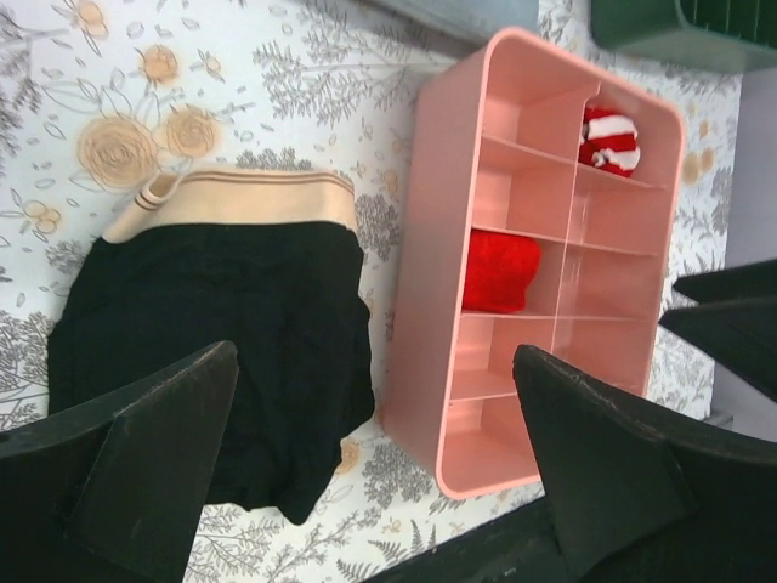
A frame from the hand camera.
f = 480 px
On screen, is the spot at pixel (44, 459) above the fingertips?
no
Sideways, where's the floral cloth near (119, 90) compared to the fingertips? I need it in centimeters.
14.2 cm to the left
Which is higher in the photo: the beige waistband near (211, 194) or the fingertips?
the beige waistband near (211, 194)
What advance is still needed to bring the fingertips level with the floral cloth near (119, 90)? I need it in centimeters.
16.9 cm
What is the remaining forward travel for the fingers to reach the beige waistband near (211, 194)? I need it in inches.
5.7 in
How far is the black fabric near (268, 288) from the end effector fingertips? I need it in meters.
0.162 m
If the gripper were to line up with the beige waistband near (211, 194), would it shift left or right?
left
